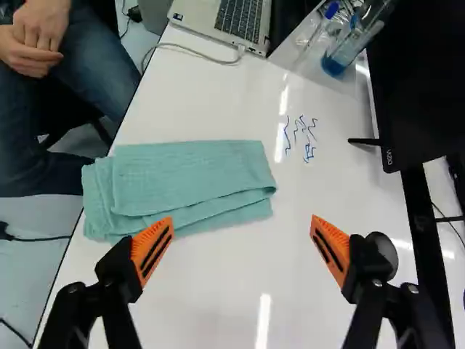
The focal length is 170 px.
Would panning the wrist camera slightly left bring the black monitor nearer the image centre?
no
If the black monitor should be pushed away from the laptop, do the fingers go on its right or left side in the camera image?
left
